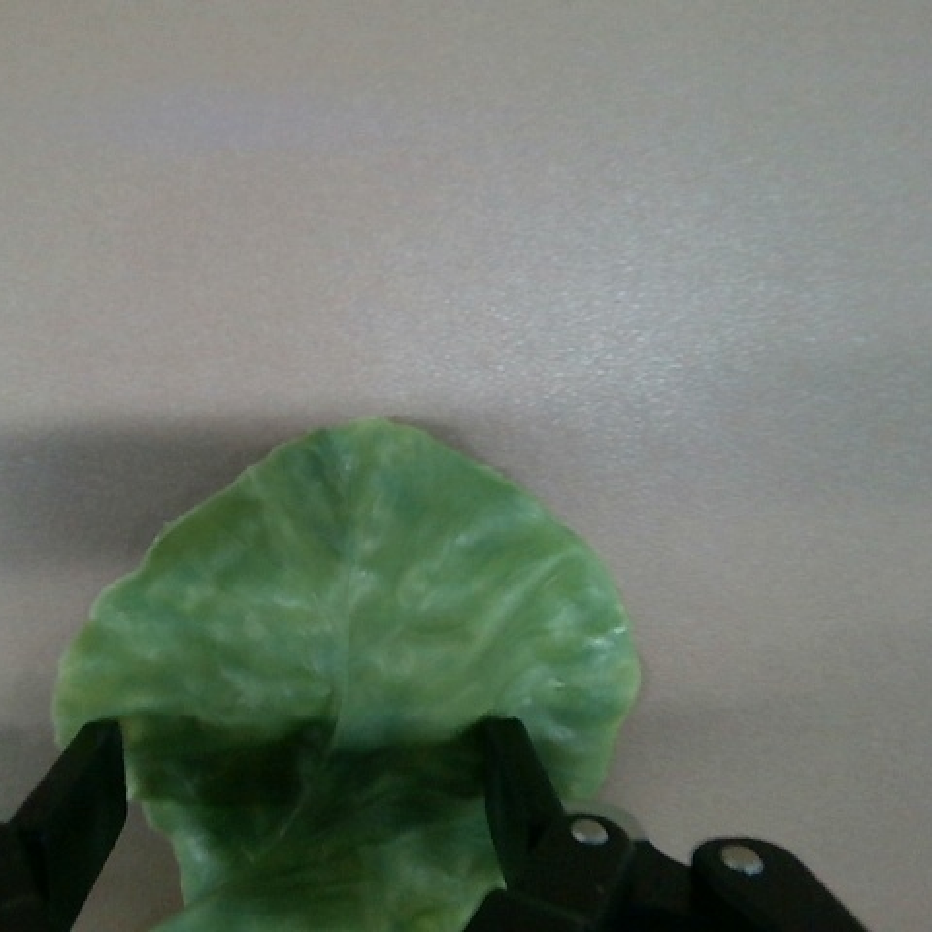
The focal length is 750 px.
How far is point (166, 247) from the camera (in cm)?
15.1
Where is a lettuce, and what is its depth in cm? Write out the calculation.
Position in the image: (299, 659)
Edge pixels: (179, 862), (535, 501)
Apparent size = √((535 − 179)² + (862 − 501)²) = 507 px
Actual size ≈ 9.7 cm
Depth = focal length × actual size ÷ apparent size = 750 × 9.7 ÷ 507 = 14.3 cm
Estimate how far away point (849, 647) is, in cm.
14.8
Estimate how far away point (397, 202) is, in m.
0.147
